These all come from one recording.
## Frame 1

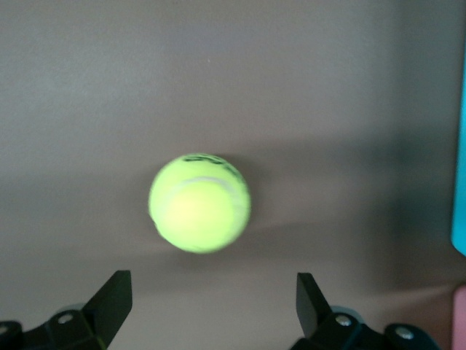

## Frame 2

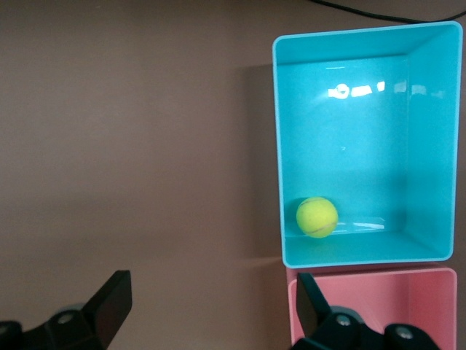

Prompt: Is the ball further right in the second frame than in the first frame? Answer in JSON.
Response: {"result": "yes"}

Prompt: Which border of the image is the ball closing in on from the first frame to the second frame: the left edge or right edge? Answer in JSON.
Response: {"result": "right edge"}

